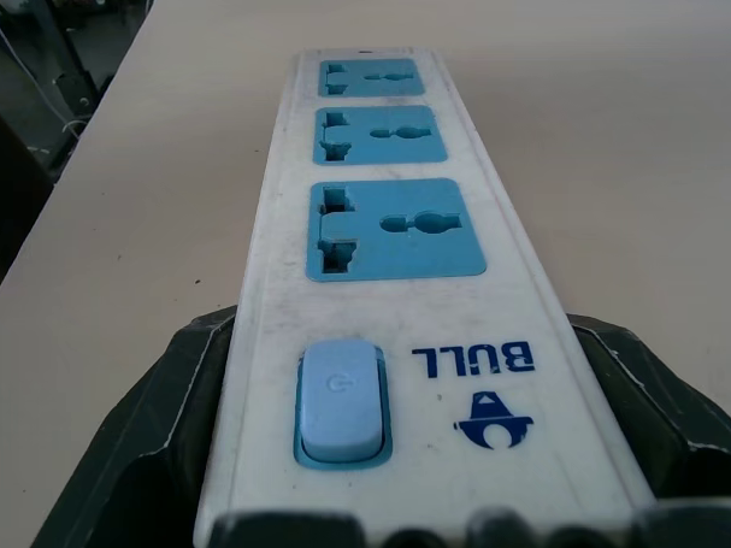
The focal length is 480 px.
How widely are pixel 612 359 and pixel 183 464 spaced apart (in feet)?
0.211

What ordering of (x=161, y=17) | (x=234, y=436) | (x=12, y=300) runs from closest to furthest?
(x=234, y=436) < (x=12, y=300) < (x=161, y=17)

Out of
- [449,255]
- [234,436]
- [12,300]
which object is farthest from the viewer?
[12,300]

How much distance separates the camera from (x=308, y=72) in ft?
0.488

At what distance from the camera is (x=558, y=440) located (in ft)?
0.203

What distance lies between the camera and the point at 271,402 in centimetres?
6.5

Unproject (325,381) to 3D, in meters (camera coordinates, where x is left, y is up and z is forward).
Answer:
(0.005, -0.015, 0.065)

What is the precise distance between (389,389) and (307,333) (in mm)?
15

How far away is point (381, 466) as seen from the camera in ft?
0.199

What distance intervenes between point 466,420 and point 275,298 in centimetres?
3.6

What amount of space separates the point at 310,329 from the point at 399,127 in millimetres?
70

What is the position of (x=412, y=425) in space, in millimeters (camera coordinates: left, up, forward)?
(-6, -20, 64)

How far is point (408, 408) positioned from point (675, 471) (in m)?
0.035

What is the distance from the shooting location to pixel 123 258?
158mm

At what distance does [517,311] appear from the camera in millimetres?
77

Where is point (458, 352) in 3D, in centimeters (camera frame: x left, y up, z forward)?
(-1.4, -1.2, 7.1)

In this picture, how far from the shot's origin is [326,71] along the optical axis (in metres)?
0.149

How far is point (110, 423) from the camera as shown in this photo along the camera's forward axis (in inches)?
2.43

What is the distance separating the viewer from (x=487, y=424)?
0.208 ft

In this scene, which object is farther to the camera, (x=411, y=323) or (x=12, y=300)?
(x=12, y=300)

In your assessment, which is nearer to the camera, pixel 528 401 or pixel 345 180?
pixel 528 401

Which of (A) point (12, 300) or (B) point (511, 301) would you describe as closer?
(B) point (511, 301)
